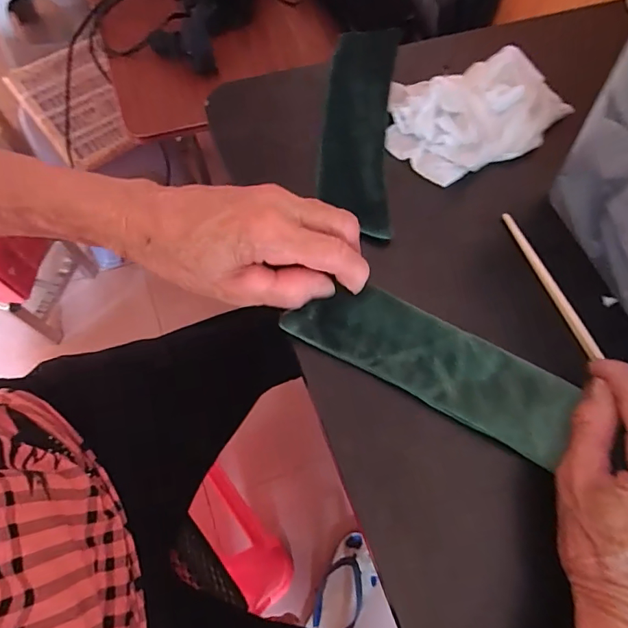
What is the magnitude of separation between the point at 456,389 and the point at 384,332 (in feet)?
0.180

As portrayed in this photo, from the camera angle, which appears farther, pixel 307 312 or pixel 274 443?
pixel 274 443

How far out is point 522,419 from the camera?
0.263 meters

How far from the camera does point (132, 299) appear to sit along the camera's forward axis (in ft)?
4.006

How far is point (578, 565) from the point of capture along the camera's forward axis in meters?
0.218

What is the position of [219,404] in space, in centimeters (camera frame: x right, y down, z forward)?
(-10.8, 10.4, 52.2)

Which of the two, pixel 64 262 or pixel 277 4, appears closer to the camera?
pixel 277 4

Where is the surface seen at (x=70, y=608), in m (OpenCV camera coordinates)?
(-0.152, 0.183, 0.288)

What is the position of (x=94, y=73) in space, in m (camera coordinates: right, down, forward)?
(-0.478, -0.525, 0.992)

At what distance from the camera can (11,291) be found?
0.832 m

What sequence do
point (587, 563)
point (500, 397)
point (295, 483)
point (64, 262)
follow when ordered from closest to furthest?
point (587, 563), point (500, 397), point (295, 483), point (64, 262)

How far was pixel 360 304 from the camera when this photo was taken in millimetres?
294

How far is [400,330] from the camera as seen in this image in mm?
287

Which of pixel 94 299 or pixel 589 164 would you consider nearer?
pixel 589 164

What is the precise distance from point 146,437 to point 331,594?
0.572 metres

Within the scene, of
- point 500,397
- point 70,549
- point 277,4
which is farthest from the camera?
point 277,4

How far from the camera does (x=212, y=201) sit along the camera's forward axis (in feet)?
0.807

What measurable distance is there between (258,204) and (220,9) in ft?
2.024

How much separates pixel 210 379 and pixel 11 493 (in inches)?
9.84

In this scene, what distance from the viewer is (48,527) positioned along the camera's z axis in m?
0.297

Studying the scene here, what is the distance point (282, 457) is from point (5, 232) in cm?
82.8

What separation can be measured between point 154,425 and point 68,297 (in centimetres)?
83.2

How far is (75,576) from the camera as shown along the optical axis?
302mm
